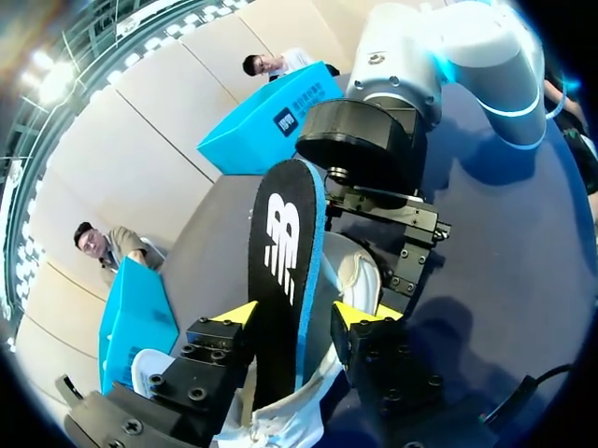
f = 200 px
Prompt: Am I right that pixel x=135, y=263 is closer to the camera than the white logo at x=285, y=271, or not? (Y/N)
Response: N.

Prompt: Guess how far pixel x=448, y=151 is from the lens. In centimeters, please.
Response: Approximately 21.8 centimeters.

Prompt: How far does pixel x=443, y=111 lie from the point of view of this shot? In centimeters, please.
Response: About 26.1 centimeters from the camera.

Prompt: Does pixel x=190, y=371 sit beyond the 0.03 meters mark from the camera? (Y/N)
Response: Y.

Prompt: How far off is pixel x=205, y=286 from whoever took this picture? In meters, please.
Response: 0.353 meters or so.

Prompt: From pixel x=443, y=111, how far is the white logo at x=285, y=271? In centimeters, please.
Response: About 42.3 centimeters apart.

